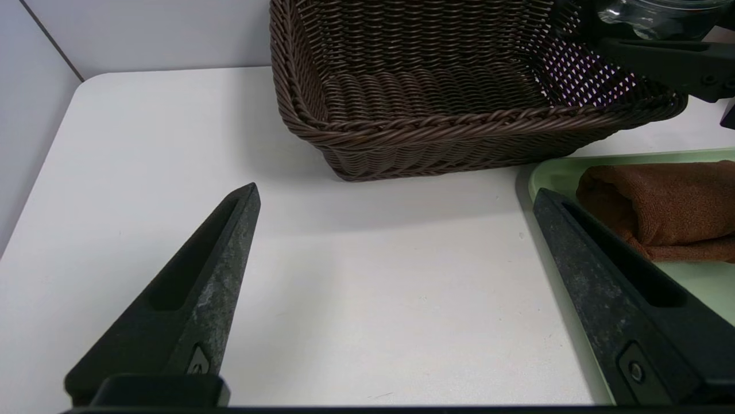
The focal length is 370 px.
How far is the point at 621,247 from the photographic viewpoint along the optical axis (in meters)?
0.089

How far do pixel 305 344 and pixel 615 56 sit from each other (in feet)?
0.896

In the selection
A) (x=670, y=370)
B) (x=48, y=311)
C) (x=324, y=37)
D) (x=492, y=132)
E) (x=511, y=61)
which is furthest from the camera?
(x=511, y=61)

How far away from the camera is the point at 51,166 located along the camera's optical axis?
32.7cm

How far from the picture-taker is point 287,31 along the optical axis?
0.899 feet

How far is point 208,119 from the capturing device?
0.363m

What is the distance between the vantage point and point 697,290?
28.4 centimetres

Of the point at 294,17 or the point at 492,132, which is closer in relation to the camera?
the point at 492,132

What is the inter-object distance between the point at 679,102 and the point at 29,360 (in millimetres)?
475

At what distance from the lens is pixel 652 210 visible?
10.10 inches

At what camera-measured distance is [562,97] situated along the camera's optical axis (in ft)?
1.184

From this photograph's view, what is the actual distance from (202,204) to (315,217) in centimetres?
9.6

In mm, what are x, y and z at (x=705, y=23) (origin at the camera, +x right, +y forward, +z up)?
(199, 217, 109)

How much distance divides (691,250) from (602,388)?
0.404ft

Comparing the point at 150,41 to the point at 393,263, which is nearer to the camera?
the point at 393,263

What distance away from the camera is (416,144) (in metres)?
0.259

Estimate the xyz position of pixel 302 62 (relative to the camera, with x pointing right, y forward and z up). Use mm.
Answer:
(-54, 311, 124)

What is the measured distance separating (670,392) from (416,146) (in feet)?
0.692

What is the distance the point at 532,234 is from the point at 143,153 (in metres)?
0.352

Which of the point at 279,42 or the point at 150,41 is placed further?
the point at 150,41

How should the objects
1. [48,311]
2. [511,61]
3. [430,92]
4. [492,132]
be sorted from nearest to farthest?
[492,132] < [48,311] < [430,92] < [511,61]

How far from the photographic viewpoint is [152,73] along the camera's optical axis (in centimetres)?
39.6

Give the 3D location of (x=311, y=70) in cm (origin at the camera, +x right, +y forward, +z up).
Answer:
(-5.1, 34.3, 12.9)
